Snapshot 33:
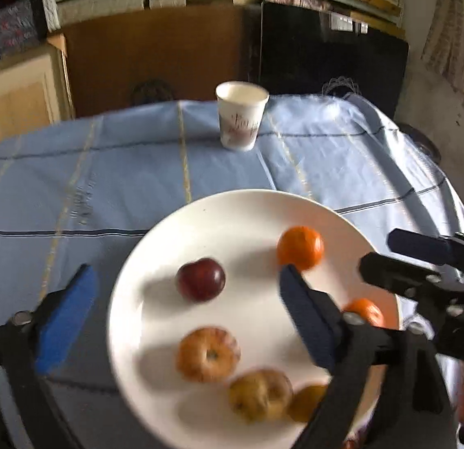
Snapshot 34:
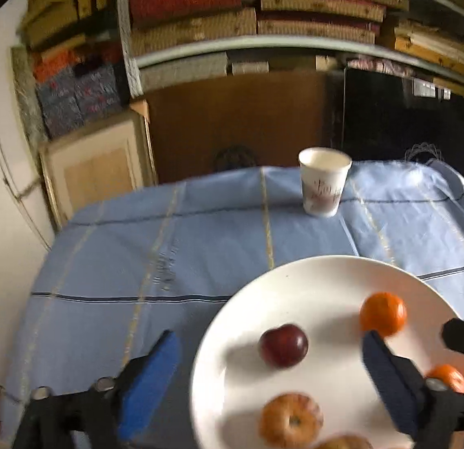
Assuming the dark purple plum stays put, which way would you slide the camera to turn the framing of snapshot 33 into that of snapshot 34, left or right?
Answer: left
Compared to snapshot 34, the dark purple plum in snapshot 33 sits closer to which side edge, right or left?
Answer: left
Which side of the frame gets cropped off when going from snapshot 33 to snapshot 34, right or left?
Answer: right
